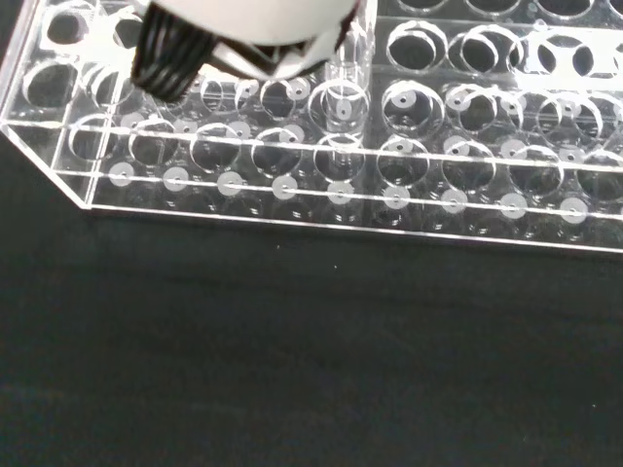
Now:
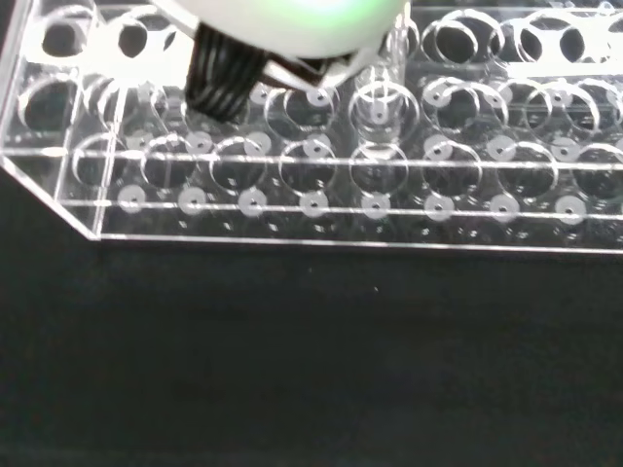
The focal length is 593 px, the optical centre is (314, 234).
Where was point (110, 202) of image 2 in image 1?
[101, 174]
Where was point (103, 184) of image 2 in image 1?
[97, 159]
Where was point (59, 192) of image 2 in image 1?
[56, 162]
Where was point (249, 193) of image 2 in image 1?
[227, 174]
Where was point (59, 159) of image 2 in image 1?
[57, 132]
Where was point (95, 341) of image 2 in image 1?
[82, 298]
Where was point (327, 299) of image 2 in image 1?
[291, 273]
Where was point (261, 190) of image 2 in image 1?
[236, 171]
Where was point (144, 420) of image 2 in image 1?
[120, 370]
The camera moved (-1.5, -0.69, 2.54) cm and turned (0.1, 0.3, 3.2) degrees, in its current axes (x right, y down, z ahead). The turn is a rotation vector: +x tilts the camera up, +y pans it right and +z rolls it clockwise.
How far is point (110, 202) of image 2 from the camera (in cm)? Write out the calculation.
Match in image 1: (101, 174)
Lens distortion: small
With the camera's turn undone = (101, 174) rotated by (-0.1, -0.3, -3.2) degrees = (95, 187)
Disparity in x = 95 - 110 = -15 px
Pixels from centre = 95 - 314 = -219 px
Depth = (focal length * move right - pixels from centre * move ahead) / disparity = (593 * (-1.5) - (-219) * 2.54) / (-15) = (-889.5 - (-556.26)) / (-15) = -333.24 / (-15) = 22.2 cm
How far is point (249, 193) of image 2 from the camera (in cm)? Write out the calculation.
Match in image 1: (227, 174)
Lens distortion: small
With the camera's turn undone = (227, 174) rotated by (-0.1, -0.3, -3.2) degrees = (221, 180)
Disparity in x = 221 - 249 = -28 px
Pixels from centre = 221 - 314 = -93 px
Depth = (focal length * move right - pixels from centre * move ahead) / disparity = (593 * (-1.5) - (-93) * 2.54) / (-28) = (-889.5 - (-236.22)) / (-28) = -653.28 / (-28) = 23.3 cm
